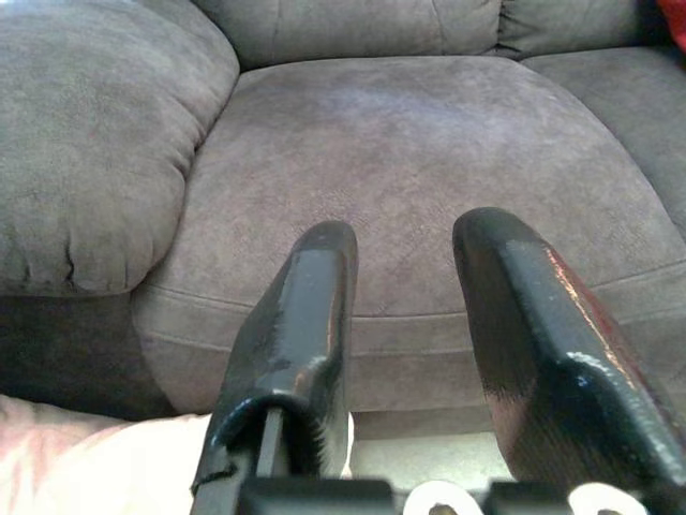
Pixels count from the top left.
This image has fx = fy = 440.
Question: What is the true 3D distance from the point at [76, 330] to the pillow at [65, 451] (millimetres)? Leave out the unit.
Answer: 106

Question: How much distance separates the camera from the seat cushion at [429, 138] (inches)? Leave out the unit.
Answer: 17.6

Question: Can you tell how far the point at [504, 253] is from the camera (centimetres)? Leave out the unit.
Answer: 7.1

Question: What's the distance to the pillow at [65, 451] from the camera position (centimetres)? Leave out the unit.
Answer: 37.6

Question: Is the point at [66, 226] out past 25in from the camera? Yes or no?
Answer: No.

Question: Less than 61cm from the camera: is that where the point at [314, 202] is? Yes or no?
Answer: Yes.

